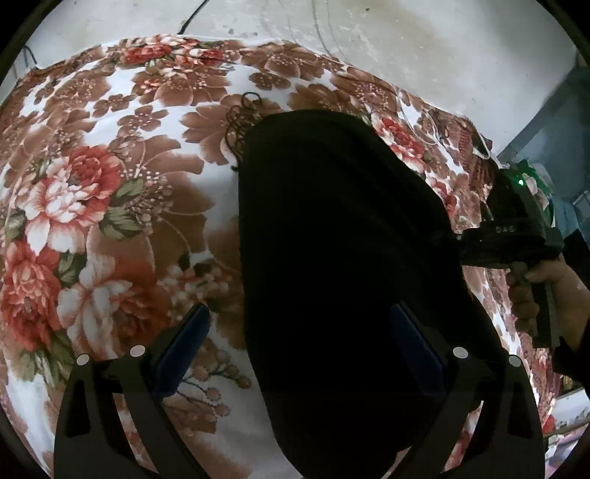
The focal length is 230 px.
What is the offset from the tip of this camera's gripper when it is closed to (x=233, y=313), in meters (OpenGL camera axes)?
(-0.063, -0.033, -0.077)

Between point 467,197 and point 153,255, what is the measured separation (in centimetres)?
75.2

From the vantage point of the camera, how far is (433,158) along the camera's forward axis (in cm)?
52.2

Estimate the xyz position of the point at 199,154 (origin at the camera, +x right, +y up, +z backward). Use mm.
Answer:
(-131, 119, -262)

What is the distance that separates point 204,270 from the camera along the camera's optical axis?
21.3cm

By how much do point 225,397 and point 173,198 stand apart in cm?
21.7

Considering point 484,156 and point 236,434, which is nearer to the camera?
point 236,434

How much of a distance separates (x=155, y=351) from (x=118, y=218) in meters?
0.20

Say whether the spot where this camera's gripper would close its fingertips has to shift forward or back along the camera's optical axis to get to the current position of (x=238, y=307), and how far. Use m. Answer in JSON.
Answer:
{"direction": "forward", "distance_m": 0.081}

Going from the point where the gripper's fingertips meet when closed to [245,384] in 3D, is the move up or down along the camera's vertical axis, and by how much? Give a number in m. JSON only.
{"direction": "down", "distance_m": 0.095}

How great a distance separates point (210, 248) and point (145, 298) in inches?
3.43

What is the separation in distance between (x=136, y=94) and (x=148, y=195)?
0.26 m

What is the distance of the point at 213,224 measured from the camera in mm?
235

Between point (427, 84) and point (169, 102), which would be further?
point (427, 84)

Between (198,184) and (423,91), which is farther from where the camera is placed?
(423,91)

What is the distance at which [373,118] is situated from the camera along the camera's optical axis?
1.521 ft

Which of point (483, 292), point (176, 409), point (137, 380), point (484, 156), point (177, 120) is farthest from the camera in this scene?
point (484, 156)

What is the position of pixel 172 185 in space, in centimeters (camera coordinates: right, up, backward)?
(-14.9, 6.9, -23.3)

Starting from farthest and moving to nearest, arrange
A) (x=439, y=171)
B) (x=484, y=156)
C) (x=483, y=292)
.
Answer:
1. (x=484, y=156)
2. (x=439, y=171)
3. (x=483, y=292)

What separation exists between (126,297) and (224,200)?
0.15 m

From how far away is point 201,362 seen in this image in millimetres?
172

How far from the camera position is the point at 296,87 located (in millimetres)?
399

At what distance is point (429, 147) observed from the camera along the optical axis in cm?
53.2

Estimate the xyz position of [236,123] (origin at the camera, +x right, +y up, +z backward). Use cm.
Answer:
(-10.0, 19.5, -31.9)

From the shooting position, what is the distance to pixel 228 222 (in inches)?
9.60

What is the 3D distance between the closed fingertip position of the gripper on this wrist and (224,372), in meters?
0.12

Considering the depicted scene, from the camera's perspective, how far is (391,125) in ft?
1.59
